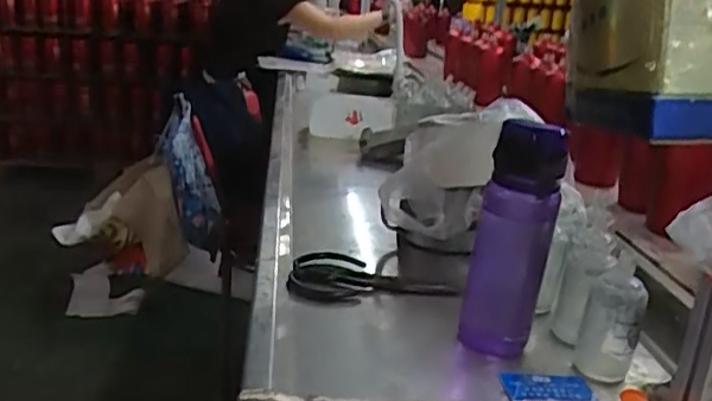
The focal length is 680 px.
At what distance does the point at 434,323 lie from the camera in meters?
0.735

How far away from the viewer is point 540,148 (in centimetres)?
63.1

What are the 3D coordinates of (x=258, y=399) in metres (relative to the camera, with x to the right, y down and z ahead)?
(-0.081, 0.164, 0.560)

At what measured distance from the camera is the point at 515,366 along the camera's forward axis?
67.8 centimetres

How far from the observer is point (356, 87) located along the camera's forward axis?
8.578 feet

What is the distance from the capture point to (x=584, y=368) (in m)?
0.694

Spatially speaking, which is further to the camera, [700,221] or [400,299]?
[400,299]

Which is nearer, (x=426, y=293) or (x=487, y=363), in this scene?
(x=487, y=363)

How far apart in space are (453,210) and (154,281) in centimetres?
137.0

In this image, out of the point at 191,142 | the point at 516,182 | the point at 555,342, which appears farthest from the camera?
the point at 191,142

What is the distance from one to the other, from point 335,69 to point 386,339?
1932 millimetres

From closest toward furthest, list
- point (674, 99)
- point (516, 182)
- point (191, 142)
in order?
1. point (674, 99)
2. point (516, 182)
3. point (191, 142)

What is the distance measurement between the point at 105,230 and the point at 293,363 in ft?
2.974

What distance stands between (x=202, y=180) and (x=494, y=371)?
0.936 m

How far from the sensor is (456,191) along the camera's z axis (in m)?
0.898

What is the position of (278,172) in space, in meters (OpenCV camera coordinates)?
(-0.126, -0.045, 1.103)

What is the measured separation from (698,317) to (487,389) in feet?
0.641

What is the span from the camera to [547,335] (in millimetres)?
764

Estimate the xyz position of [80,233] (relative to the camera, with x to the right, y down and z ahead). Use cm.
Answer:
(-54.1, 6.4, 133.6)

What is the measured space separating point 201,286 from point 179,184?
705mm

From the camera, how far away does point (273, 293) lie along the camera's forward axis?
2.449ft

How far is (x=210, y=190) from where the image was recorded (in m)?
1.456
